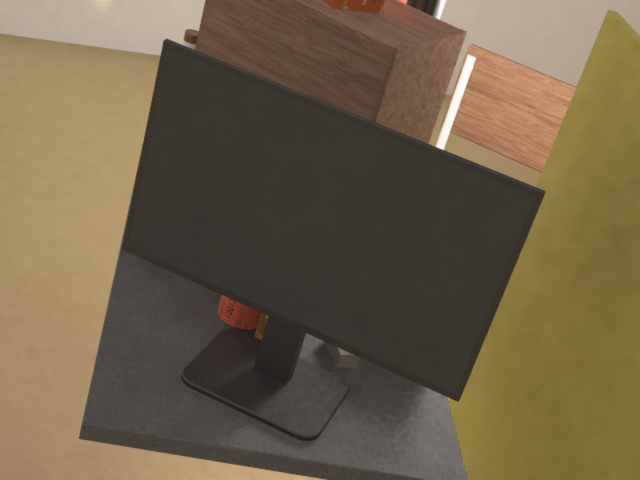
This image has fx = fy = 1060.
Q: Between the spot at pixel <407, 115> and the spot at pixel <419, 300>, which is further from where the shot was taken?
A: The spot at pixel <407, 115>
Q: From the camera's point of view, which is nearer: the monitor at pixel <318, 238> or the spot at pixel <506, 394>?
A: The monitor at pixel <318, 238>
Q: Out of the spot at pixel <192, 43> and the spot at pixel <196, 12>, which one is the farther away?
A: The spot at pixel <196, 12>
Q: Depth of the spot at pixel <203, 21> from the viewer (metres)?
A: Roughly 1.76 m
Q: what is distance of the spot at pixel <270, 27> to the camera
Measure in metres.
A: Roughly 1.68 m
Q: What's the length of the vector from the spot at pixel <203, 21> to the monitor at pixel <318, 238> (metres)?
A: Roughly 0.51 m
